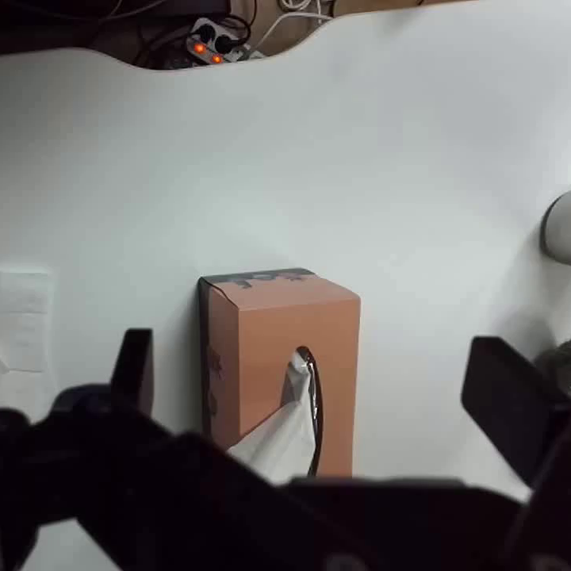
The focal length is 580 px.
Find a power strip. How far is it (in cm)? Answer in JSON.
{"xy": [208, 36], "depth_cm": 55.6}
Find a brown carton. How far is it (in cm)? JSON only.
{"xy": [275, 312], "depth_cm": 49.3}
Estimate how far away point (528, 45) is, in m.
0.635
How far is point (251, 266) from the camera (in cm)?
60.9
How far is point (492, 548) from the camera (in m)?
0.083
